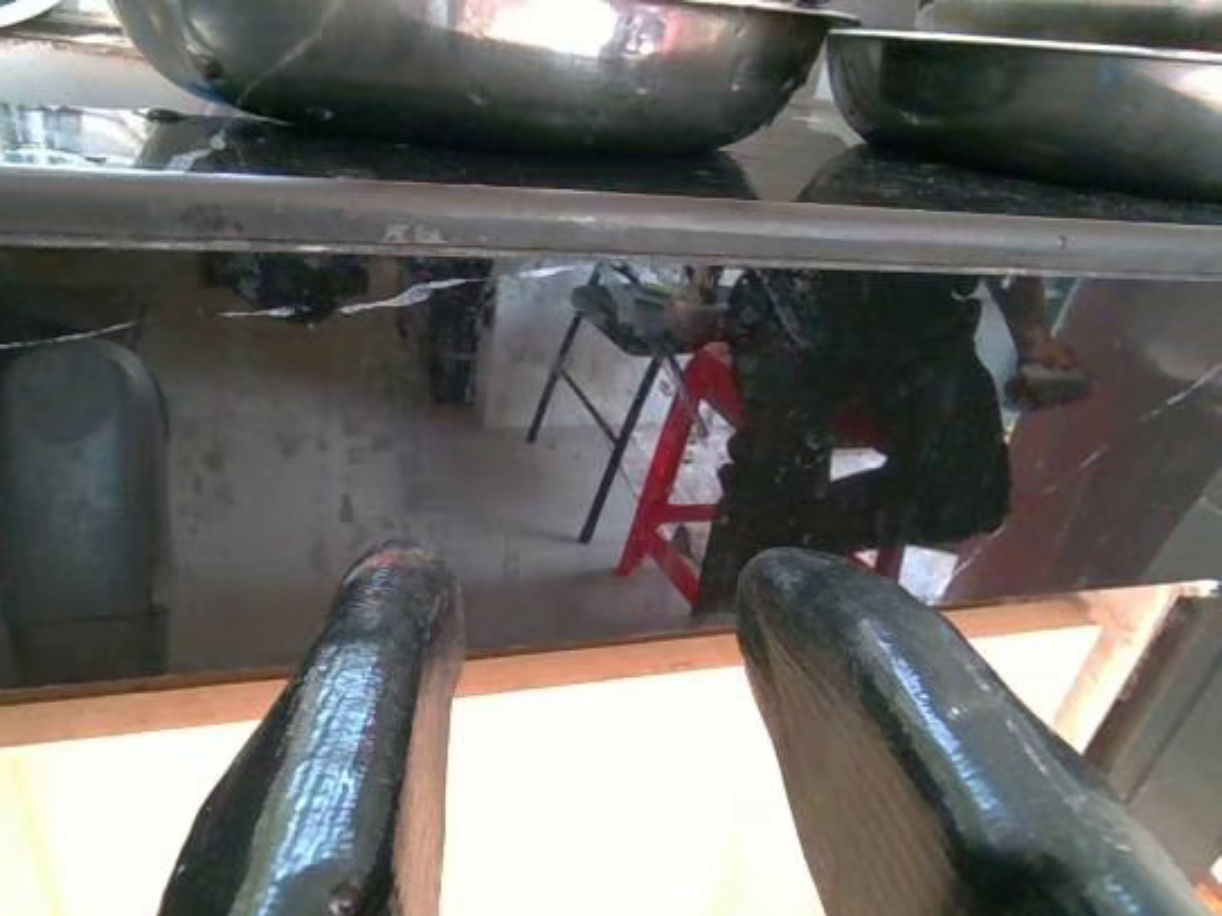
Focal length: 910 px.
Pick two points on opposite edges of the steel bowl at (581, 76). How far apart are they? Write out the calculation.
Real span ≈ 14.7 cm
Opposite edges: (169, 76), (806, 76)
Apparent span = 806 − 169 = 637 px
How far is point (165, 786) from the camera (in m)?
0.223
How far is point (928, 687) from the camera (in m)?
0.066
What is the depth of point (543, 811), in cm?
26.2
